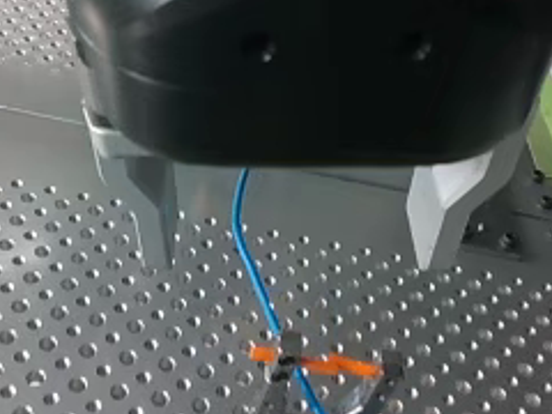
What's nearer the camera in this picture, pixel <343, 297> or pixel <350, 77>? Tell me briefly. The nearer one is pixel <350, 77>.
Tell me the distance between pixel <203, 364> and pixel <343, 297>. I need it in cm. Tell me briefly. Around 9.8 centimeters.
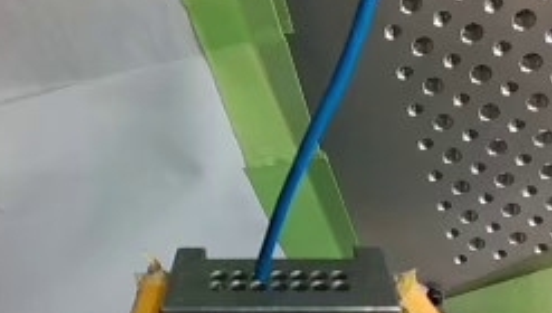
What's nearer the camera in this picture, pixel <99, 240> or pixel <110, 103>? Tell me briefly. The nearer one is pixel <110, 103>.
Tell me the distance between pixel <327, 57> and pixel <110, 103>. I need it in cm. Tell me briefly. Around 11.5 centimeters.
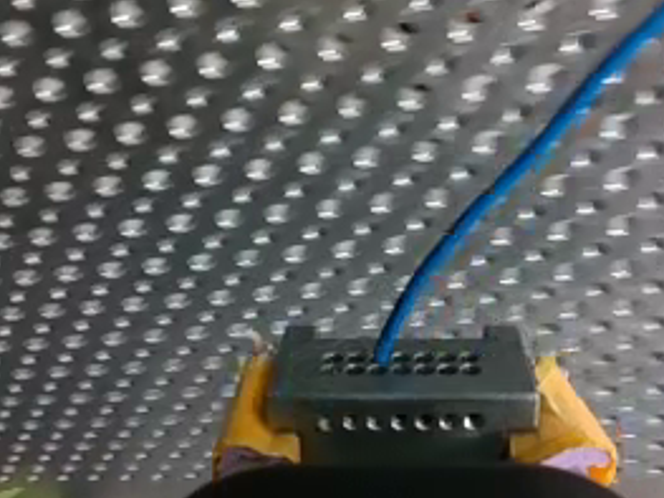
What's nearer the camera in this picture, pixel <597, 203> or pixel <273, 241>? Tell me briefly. The nearer one is pixel <597, 203>.
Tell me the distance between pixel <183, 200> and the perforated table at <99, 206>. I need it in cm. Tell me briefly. Around 3.5 centimeters.
